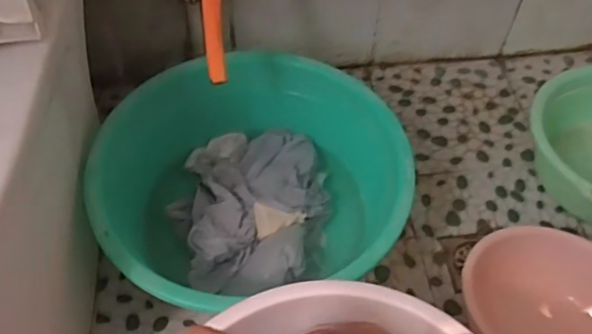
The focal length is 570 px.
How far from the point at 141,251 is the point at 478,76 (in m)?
0.724

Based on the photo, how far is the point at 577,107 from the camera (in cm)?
102.1

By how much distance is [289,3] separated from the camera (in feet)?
3.355

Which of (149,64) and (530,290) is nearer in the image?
(530,290)

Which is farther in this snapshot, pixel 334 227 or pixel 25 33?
pixel 334 227

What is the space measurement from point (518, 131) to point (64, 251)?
797mm

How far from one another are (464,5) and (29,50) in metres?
0.771

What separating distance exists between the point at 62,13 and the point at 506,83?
816mm

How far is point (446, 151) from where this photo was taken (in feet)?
3.418

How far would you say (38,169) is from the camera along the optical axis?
2.159ft

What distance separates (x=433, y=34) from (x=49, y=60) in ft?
2.402

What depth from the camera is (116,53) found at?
42.37 inches

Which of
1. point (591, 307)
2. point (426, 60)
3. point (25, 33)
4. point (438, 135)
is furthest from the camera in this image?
point (426, 60)

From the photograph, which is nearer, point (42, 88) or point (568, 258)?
point (42, 88)

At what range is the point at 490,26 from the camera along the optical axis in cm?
111.2

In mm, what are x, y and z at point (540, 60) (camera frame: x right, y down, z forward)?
(495, -215, 1165)

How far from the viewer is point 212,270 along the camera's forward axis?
0.838m

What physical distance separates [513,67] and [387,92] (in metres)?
0.268

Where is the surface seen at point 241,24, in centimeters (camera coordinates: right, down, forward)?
(-9.9, -25.9, 104.9)

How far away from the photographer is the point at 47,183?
27.16 inches

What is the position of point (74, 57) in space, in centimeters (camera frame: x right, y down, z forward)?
(-30.3, -14.9, 78.5)

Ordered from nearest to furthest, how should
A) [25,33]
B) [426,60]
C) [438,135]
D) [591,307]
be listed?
[25,33] → [591,307] → [438,135] → [426,60]

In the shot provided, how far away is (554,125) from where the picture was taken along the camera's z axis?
1045 millimetres
